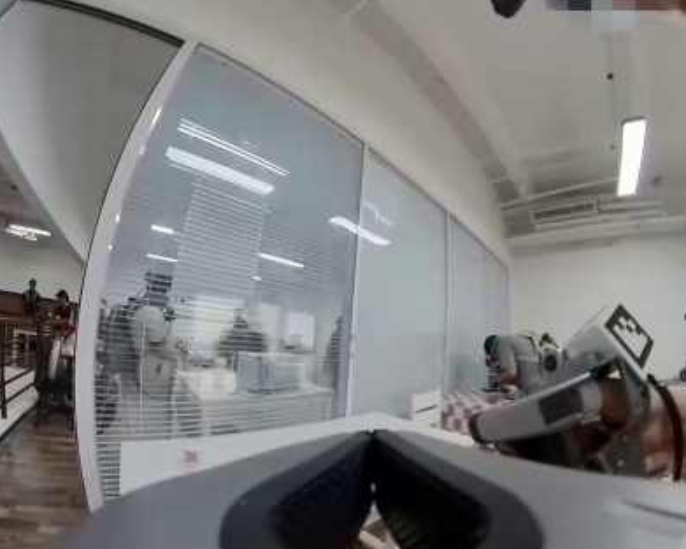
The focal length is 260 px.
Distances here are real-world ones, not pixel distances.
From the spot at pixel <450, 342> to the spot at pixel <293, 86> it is 2.14 metres.
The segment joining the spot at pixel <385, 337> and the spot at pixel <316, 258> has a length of 0.63 metres.
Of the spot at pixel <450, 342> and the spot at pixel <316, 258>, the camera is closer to the spot at pixel <316, 258>.
